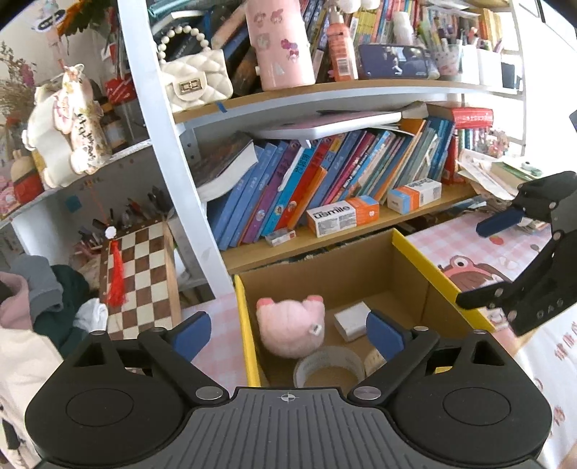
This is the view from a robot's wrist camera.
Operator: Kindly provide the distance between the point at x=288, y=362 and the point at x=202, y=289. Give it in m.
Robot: The actual distance between the point at x=288, y=362 and the point at x=202, y=289 is close to 0.28 m.
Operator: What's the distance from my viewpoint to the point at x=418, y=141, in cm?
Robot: The z-distance from the camera to the point at x=418, y=141 is 55 cm.
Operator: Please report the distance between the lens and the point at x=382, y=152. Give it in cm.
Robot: The point at x=382, y=152 appears at a camera distance of 54 cm.
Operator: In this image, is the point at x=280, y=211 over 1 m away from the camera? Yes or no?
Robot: No.
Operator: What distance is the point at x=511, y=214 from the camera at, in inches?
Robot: The point at x=511, y=214 is at a depth of 7 in.
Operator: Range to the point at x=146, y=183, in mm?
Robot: From the lens, the point at x=146, y=183 is about 613 mm away.
